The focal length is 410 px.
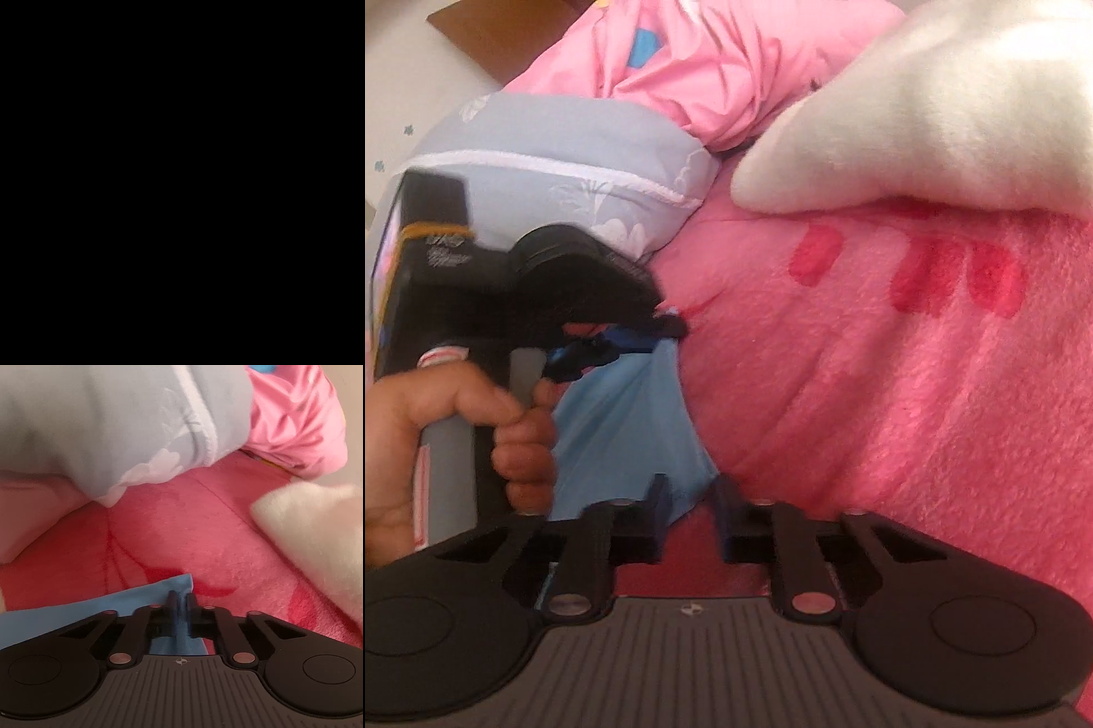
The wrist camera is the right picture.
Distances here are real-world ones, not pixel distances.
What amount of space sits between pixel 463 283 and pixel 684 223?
0.301 meters

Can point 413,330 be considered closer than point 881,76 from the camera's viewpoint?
Yes

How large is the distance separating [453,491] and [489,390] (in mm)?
41

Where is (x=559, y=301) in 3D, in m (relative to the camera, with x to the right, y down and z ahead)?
(-0.068, -0.026, 0.160)

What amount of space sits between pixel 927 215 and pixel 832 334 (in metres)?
0.078

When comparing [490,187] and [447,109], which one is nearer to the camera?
[490,187]

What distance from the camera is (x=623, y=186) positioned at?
32.1cm

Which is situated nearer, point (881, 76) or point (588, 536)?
point (588, 536)

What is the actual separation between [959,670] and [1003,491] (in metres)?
0.057

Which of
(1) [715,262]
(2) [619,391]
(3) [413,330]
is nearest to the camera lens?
(3) [413,330]

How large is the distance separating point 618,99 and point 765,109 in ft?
0.480

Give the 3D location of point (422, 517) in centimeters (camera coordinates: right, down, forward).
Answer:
(-10.9, 5.4, 11.3)

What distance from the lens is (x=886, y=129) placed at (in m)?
0.141

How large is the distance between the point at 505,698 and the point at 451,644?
0.013 metres

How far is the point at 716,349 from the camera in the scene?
0.223 metres

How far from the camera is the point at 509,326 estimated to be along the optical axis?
0.154m

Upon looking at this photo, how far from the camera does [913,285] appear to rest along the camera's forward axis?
0.155 m

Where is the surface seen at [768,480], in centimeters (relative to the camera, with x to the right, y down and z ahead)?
(1.4, 3.9, 13.8)

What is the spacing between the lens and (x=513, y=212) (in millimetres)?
282

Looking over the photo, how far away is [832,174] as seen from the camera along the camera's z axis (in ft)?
0.632

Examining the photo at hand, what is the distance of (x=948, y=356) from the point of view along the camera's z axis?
12.1cm

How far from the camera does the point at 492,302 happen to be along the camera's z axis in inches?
5.38

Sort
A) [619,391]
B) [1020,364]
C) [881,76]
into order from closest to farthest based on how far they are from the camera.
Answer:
1. [1020,364]
2. [881,76]
3. [619,391]
